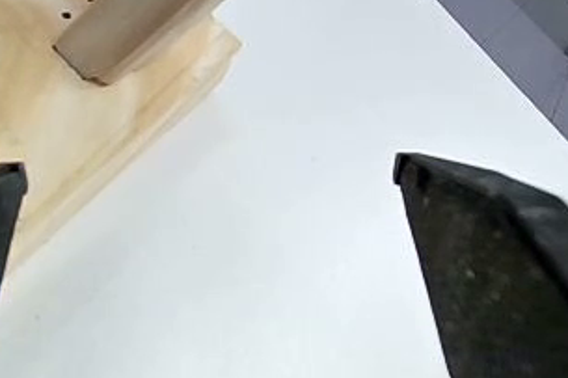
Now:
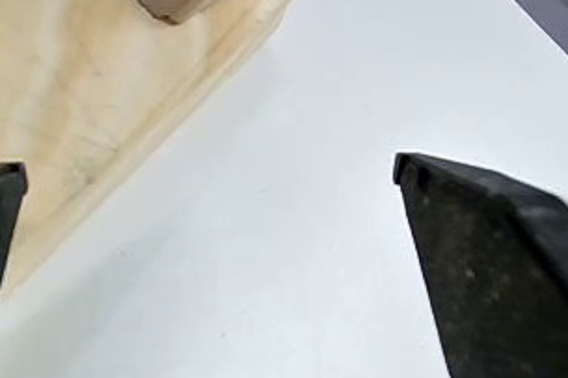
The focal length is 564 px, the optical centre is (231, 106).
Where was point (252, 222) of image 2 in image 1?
[179, 281]
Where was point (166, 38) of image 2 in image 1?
[94, 100]
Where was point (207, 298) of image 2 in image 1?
[124, 363]
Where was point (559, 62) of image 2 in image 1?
[515, 107]
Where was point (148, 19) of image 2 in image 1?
[76, 81]
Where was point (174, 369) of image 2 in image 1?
out of view
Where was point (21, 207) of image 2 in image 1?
on the gripper
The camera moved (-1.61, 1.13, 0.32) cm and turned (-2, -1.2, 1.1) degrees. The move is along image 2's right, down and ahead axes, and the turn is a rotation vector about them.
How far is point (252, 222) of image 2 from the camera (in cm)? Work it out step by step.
In image 1: (179, 281)
Lens distortion: small
Without the rotation = (179, 281) rotated by (2, 1.2, -1.1) degrees = (194, 260)
Shift in x = 194 - 252 = -58 px
Pixels from centre = 194 - 231 = -37 px
Depth = (focal length * move right - pixels from centre * move ahead) / shift = (564 * (-1.61) - (-37) * 0.32) / (-58) = (-908.04 - (-11.84)) / (-58) = -896.2 / (-58) = 15.5 cm
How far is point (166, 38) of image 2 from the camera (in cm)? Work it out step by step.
In image 1: (94, 100)
Lens distortion: small
Without the rotation = (94, 100) rotated by (2, 1.2, -1.1) degrees = (106, 83)
Shift in x = 106 - 166 = -60 px
Pixels from centre = 106 - 231 = -125 px
Depth = (focal length * move right - pixels from centre * move ahead) / shift = (564 * (-1.61) - (-125) * 0.32) / (-60) = (-908.04 - (-40)) / (-60) = -868.04 / (-60) = 14.5 cm
